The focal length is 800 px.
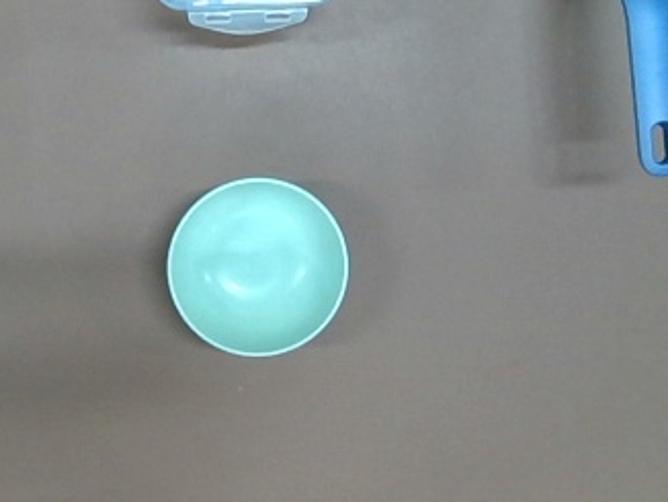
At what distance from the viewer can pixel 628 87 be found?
0.667 metres

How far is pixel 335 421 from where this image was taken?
2.193ft

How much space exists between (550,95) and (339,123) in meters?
0.168

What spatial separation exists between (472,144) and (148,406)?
34.0 centimetres

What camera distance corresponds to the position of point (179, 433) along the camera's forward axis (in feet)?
2.142

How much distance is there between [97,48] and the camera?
0.603 meters

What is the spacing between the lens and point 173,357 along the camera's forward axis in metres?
0.644

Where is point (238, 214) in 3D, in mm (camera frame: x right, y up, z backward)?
(-77, 30, -634)

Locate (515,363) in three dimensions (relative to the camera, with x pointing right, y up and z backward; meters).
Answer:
(0.148, -0.094, -0.680)

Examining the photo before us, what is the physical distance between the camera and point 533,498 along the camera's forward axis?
698 millimetres

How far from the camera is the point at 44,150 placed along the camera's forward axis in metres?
0.608

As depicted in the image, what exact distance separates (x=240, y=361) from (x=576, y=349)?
0.911ft

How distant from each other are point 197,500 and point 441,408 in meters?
0.220

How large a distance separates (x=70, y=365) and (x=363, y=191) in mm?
280

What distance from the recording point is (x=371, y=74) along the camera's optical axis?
0.638m

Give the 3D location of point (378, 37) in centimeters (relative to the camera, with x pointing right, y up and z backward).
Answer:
(3.3, 16.7, -63.5)

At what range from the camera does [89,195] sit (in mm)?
618
